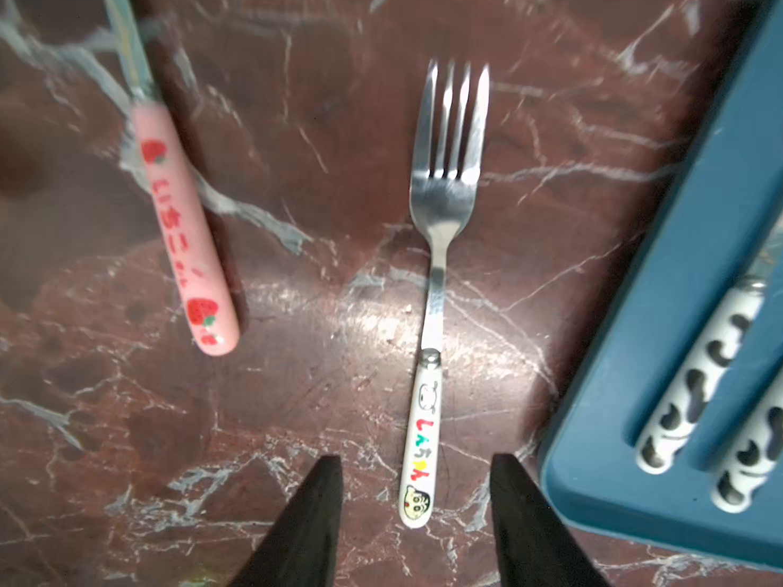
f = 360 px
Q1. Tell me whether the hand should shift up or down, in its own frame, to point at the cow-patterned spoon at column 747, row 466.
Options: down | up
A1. down

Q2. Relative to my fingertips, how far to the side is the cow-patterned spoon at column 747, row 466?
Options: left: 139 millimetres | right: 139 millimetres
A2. right: 139 millimetres

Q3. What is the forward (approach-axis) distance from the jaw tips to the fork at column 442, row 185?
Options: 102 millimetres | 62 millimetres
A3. 62 millimetres

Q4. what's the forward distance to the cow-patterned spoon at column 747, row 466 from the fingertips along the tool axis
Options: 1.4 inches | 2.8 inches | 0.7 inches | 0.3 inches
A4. 1.4 inches

